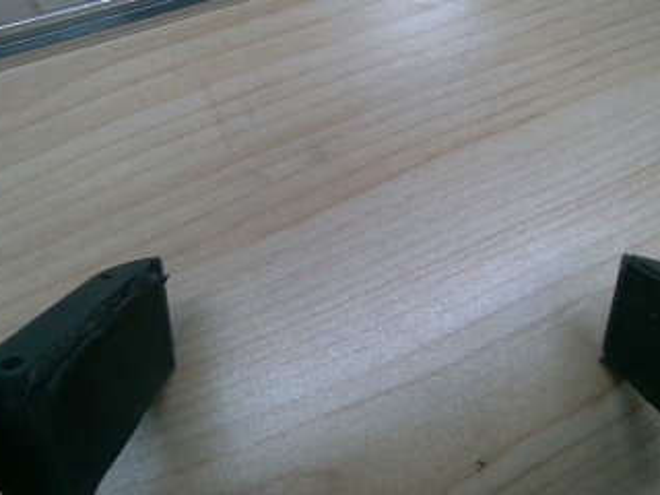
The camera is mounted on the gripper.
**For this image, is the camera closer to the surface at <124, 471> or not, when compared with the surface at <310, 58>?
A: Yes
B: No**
A

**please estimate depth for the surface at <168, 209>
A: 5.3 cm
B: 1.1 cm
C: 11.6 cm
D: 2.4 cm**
C

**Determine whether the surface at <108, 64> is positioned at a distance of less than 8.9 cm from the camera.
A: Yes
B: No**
B

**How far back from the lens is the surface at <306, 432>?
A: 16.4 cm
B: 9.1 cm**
B

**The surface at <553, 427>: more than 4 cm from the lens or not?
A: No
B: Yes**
B

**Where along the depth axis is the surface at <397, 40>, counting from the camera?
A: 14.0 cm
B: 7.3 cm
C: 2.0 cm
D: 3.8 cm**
A

